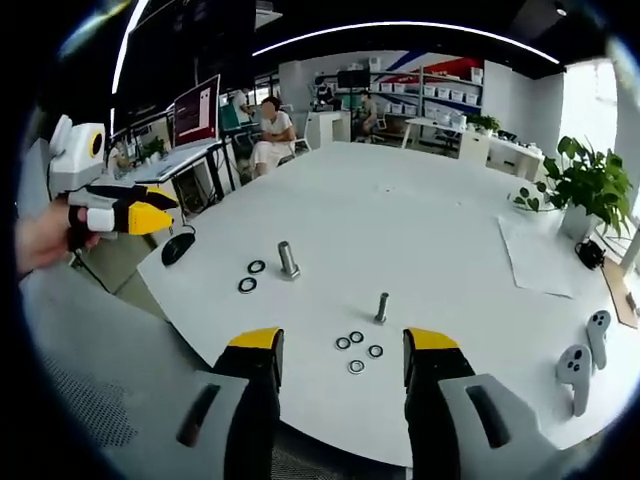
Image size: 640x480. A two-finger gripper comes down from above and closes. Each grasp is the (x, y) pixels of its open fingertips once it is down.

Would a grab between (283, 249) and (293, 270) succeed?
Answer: Yes

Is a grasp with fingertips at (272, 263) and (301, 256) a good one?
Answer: Yes

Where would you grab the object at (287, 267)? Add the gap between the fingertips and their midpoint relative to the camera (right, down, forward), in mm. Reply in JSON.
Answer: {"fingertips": [[275, 263], [299, 257]], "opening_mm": 41, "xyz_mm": [-80, 36, 334]}

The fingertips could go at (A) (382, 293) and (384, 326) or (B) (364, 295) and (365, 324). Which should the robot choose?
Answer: A

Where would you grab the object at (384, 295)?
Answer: [[371, 307], [393, 309]]

